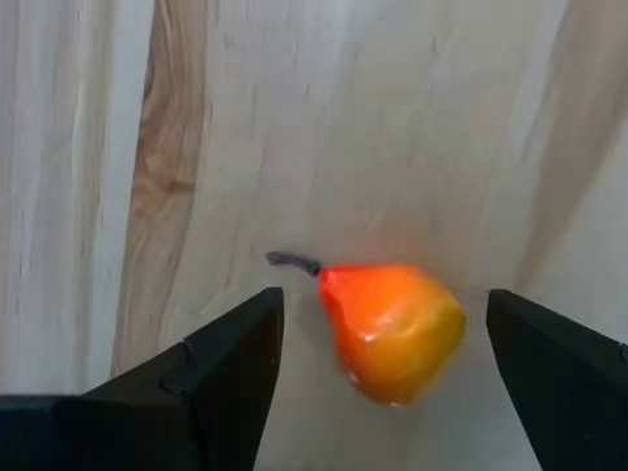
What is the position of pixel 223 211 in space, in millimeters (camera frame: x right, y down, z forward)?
(-23, -6, 111)

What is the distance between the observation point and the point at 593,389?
63 mm

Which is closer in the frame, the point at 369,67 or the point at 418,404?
the point at 369,67

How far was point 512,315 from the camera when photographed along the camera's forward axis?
88mm

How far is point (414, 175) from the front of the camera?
0.350 ft

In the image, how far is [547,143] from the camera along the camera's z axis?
0.103 metres

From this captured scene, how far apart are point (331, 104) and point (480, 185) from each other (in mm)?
43

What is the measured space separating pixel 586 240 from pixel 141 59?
0.122 meters

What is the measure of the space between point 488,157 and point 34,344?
132mm

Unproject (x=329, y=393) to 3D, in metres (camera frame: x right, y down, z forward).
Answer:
(0.005, 0.046, 0.122)

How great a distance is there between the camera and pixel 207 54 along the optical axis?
0.103 m

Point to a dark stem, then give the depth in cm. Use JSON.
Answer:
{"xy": [296, 262], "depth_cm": 11.3}

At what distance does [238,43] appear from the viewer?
10.2 centimetres

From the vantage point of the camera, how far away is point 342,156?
4.19 inches

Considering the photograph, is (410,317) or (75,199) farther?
(75,199)

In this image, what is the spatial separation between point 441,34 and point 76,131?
0.301 feet

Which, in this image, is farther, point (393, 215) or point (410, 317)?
point (393, 215)

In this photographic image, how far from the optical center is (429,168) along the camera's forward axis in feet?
0.347
